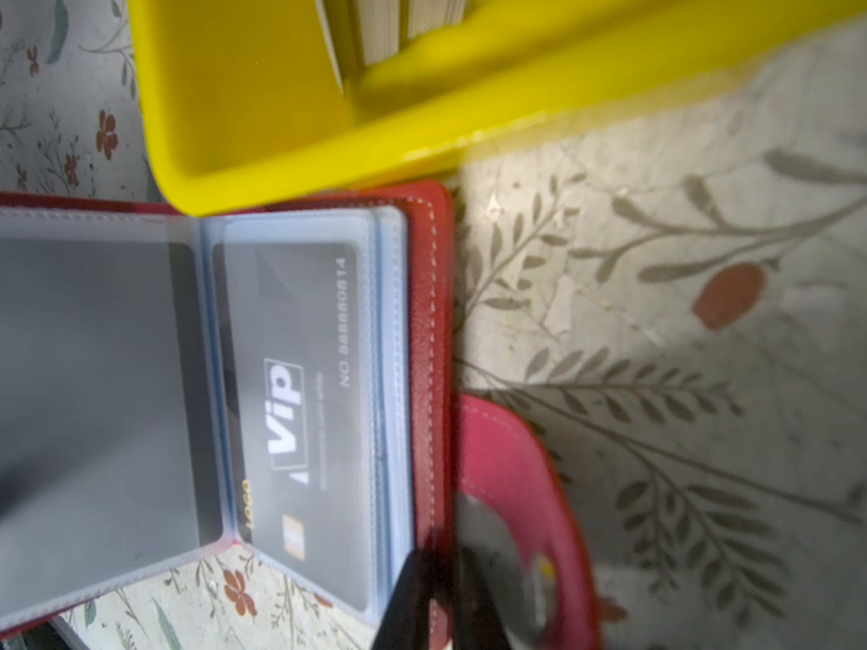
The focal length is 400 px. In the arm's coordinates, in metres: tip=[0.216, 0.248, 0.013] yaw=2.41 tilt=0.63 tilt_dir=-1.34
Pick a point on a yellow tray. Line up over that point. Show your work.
Yellow tray: pixel (256, 131)
Spot straight below the gripper: (438, 571)
Gap right in the image ≈ -0.022 m
Gap up in the image ≈ 0.089 m
Image right, in the arm's axes = (cos(yaw), sin(yaw)) = (cos(2.41), sin(2.41)) = (-0.744, 0.668)
Image up, in the arm's axes = (-sin(yaw), cos(yaw)) = (-0.668, -0.744)
Move = gap right × image right + gap up × image up = -0.022 × (-0.744, 0.668) + 0.089 × (-0.668, -0.744) = (-0.043, -0.081) m
Target = tip + move = (0.216, 0.248) + (-0.043, -0.081) = (0.173, 0.167) m
Distance to move = √((-0.043)² + (-0.081)²) = 0.092 m
Lined up to begin with (within 0.02 m)? 0.092 ≥ 0.02, so no
